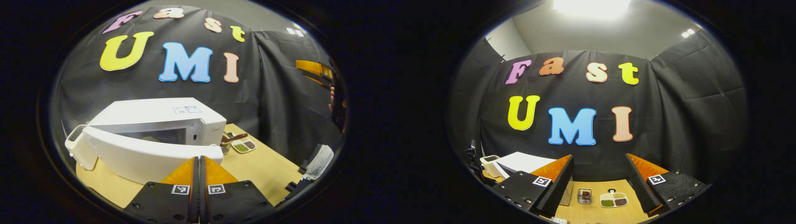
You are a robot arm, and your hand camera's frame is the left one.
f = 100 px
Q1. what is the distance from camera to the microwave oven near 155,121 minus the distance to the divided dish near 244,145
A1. About -306 millimeters

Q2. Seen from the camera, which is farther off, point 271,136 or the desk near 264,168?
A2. Point 271,136

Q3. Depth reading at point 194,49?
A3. About 556 millimeters

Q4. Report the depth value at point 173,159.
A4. About 132 millimeters

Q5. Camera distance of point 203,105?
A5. About 424 millimeters

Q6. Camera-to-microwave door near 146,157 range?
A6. About 125 millimeters

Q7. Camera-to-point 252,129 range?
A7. About 943 millimeters

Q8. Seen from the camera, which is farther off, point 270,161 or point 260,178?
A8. Point 270,161

